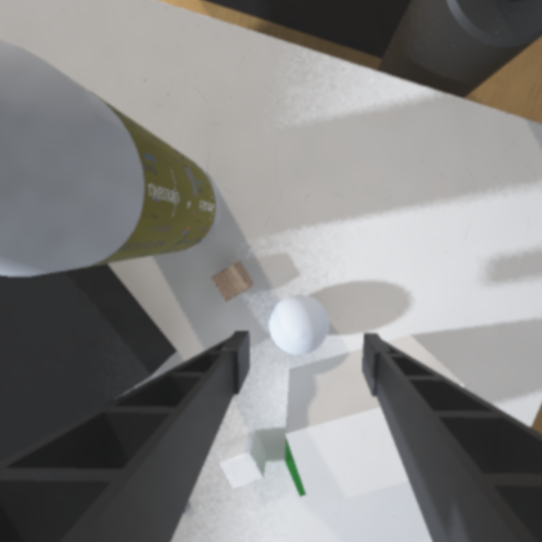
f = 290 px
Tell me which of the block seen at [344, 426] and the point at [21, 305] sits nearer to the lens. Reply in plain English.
The block seen at [344, 426] is closest.
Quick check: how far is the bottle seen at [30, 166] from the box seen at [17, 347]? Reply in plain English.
roughly 17.6 cm
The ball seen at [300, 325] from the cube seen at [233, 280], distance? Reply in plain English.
Somewhere around 5.8 cm.
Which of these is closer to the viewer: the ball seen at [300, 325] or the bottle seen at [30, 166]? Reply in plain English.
The bottle is in front.
